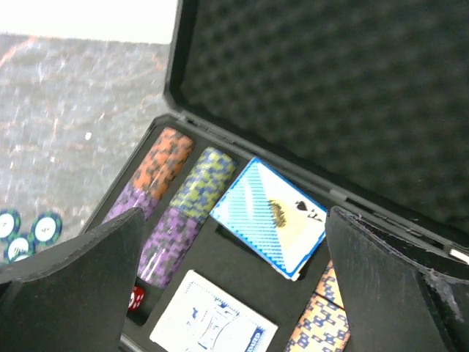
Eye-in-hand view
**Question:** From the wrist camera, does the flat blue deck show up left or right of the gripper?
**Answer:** Left.

